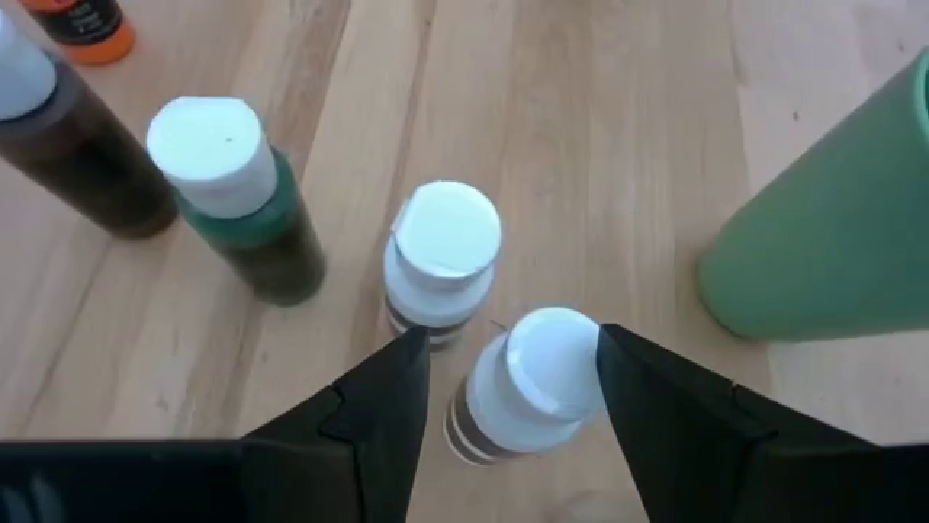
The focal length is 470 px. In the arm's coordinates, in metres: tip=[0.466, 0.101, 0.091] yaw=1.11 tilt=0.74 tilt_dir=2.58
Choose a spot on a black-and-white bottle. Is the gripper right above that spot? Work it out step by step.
Black-and-white bottle: pixel (526, 381)
Going straight down, the gripper lands at: (513, 345)
Offset right in the picture ≈ 0.001 m
Offset up in the picture ≈ -0.008 m
Picture right, in the arm's axes = (cos(yaw), sin(yaw)) = (cos(1.11), sin(1.11)) = (0.445, 0.896)
Picture up, in the arm's axes = (-sin(yaw), cos(yaw)) = (-0.896, 0.445)
Move = offset right * picture right + offset up * picture up = 0.001 * (0.445, 0.896) + (-0.008) * (-0.896, 0.445) = (0.008, -0.003) m
Goal = tip + move = (0.466, 0.101) + (0.008, -0.003) = (0.474, 0.098) m
Length of the move = sqrt(0.008^2 + (-0.003)^2) = 0.009 m
Lined up (within 0.02 m)? 0.009 < 0.02, so yes
